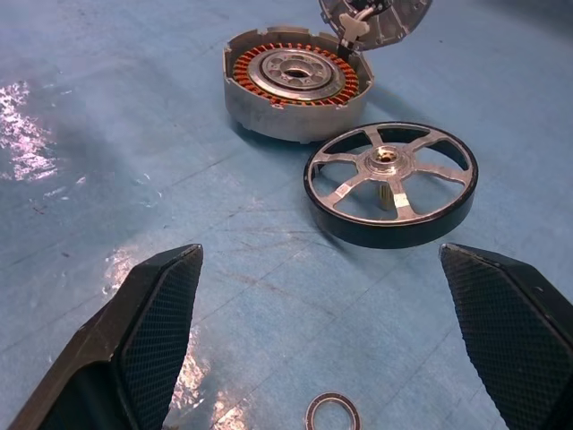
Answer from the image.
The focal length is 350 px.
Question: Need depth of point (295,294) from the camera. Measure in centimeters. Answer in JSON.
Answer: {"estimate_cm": 16}

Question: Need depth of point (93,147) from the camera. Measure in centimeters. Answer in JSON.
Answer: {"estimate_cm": 21}

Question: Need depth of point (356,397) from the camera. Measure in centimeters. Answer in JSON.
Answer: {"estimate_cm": 13}

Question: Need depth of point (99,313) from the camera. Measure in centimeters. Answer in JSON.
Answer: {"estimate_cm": 7}

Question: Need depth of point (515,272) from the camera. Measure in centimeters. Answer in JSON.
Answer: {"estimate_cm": 7}

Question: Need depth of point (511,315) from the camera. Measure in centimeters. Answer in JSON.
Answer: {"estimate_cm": 7}

